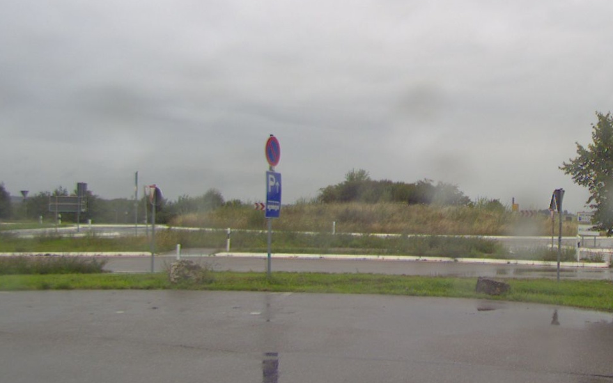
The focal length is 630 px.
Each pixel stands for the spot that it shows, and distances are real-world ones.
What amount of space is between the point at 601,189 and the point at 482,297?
21.5 feet

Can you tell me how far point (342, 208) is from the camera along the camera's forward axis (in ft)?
162

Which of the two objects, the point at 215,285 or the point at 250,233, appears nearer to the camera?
the point at 215,285

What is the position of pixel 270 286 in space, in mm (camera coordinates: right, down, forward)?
(-618, 1646, 11590)

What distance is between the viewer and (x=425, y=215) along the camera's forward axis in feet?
165

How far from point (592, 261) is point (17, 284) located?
2223cm

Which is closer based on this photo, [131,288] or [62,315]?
[62,315]

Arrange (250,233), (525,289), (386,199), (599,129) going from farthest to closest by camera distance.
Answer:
1. (386,199)
2. (250,233)
3. (599,129)
4. (525,289)

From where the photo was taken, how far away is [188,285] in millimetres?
11791

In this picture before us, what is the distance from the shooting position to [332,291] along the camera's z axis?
1140 centimetres

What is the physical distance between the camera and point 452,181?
217 ft

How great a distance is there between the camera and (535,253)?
27.3 metres

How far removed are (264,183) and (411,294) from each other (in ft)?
12.0

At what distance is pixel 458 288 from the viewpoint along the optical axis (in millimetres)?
11277

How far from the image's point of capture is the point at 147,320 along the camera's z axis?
8.36 meters

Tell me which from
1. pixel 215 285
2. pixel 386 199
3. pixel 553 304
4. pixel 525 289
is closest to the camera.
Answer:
pixel 553 304

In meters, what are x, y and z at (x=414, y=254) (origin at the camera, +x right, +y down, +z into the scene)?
(4.99, 2.82, 28.70)

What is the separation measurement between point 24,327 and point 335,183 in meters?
58.8

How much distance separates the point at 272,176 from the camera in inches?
517

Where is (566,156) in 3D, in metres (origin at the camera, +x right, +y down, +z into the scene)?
(6.71, -0.91, 15.49)

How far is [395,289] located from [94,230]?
97.3 ft

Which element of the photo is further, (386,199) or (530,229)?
(386,199)

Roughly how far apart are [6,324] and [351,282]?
19.4ft
